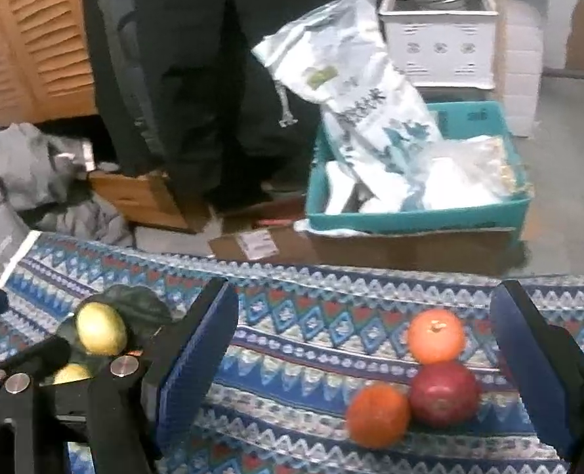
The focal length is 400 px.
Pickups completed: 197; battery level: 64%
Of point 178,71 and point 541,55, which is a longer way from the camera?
Point 541,55
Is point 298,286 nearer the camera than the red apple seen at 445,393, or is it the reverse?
The red apple seen at 445,393
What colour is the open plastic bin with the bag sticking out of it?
Teal
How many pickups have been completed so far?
197 pickups
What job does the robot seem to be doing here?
Sorting or picking up fruit
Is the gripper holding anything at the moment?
No, its jaws are open and nothing is held between them.
